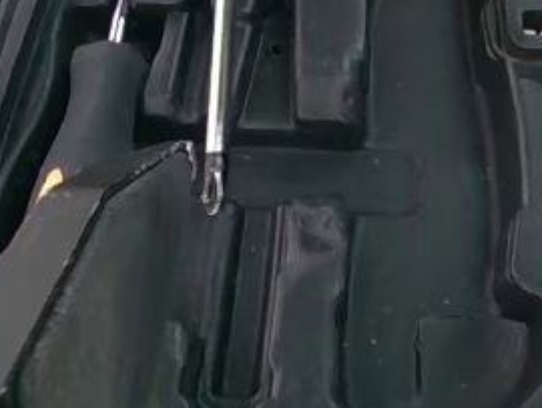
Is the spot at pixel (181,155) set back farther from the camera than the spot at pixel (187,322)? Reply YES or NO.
NO
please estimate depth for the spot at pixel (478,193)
I'd estimate 20.1 centimetres.
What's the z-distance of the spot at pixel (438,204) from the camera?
It's about 20.1 centimetres away.
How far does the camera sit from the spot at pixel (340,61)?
Somewhere near 20.1 centimetres.
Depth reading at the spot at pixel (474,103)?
Roughly 21.2 centimetres.
